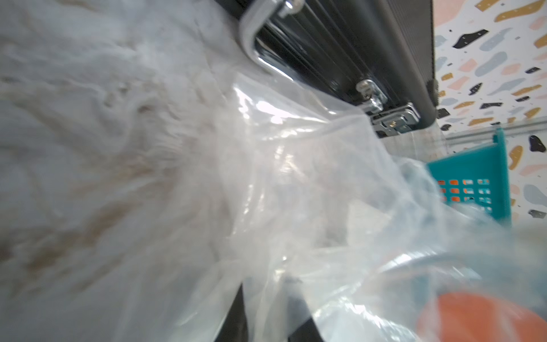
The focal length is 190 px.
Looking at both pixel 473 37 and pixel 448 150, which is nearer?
pixel 473 37

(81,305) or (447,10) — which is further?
(447,10)

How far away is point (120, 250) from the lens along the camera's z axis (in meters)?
0.075

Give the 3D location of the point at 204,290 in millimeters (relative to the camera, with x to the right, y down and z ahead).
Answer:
(-32, 52, 94)

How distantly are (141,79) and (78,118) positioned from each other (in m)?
0.027

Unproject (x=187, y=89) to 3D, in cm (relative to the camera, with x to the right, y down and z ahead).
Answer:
(-4.0, -4.0, 9.3)

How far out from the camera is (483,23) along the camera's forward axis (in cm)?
31.1

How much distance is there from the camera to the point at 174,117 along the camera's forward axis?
0.293ft

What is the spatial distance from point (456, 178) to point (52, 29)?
0.376 meters

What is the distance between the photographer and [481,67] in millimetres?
383

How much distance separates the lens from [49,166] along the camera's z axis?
0.211ft

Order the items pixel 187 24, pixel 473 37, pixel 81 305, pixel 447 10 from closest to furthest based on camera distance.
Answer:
pixel 81 305, pixel 187 24, pixel 447 10, pixel 473 37

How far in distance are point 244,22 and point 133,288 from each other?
12.3cm

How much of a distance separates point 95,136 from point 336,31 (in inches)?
4.69

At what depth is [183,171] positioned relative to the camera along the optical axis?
0.090m

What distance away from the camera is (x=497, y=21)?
30.6 cm

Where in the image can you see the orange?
(479, 316)

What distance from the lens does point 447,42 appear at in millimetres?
344
